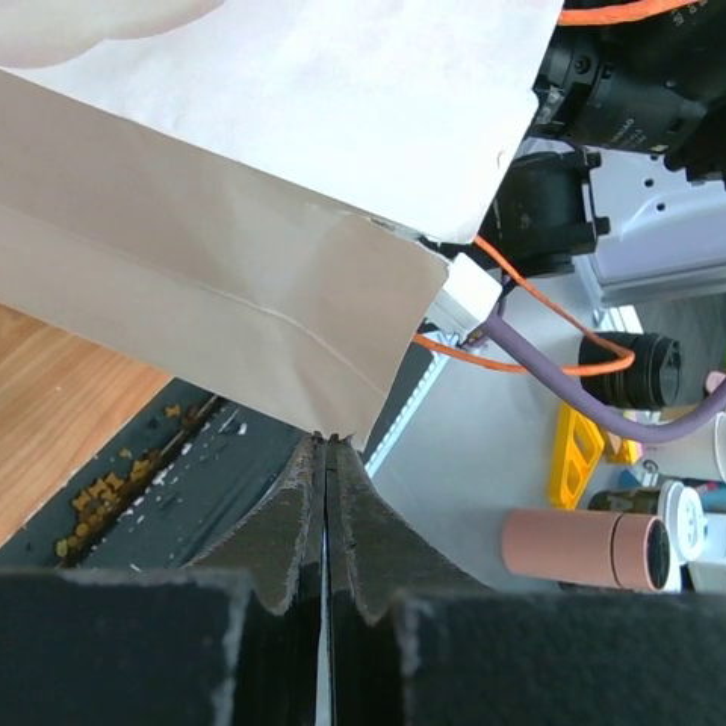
| the paper bag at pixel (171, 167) horizontal side vs hand | Left. |
| approach-axis distance from the fingertips to the paper bag | 0.037 metres. |
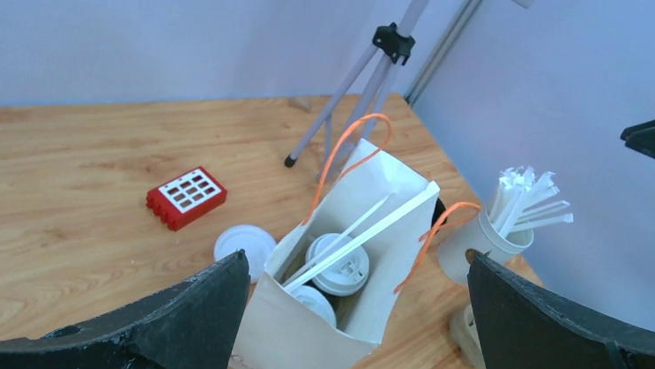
| the round white plastic lid at pixel (340, 280) horizontal side vs hand | Left. |
| approach-axis distance from the fingertips to the bag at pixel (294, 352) | 0.049 metres. |
